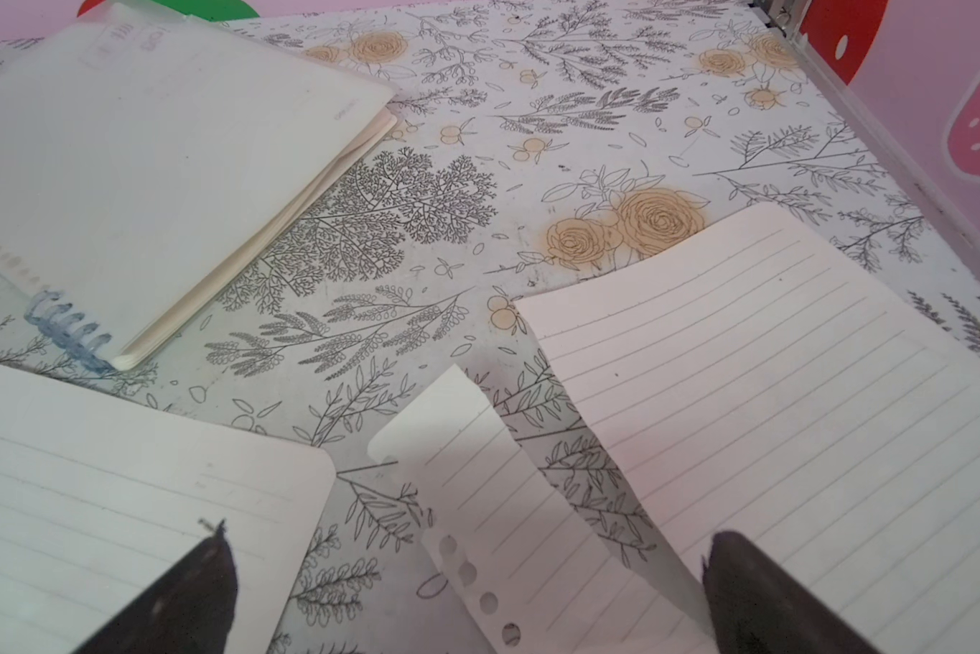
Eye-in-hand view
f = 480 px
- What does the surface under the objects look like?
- It is a pale surface printed with dark leafy sprigs and tan flowers.
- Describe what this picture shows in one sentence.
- A closed spiral notebook, lined sheets of paper and a narrow strip of lined paper with punched holes lie on a floral-patterned surface, with two dark gripper tips at the bottom edge.
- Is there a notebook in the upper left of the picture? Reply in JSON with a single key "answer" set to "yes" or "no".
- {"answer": "yes"}
- how far left-right is the torn page at (833, 437) relative to the hand
Roughly is fine.
- 5 in to the right.
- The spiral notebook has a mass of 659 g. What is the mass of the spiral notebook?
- The spiral notebook has a mass of 659 g.
